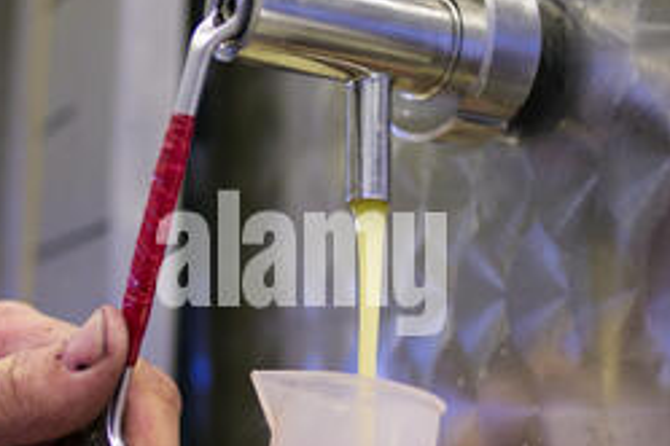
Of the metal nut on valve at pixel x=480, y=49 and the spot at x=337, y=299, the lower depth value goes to the metal nut on valve at pixel x=480, y=49.
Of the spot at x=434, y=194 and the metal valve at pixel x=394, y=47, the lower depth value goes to the metal valve at pixel x=394, y=47.
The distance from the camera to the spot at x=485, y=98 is 72.0 cm.
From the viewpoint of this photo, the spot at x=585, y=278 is 71.1 cm away.
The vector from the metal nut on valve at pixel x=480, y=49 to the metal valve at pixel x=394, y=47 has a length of 4.0 cm.
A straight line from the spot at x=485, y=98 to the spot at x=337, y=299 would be 20.2 cm long.
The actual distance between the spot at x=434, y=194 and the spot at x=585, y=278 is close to 12.0 cm.
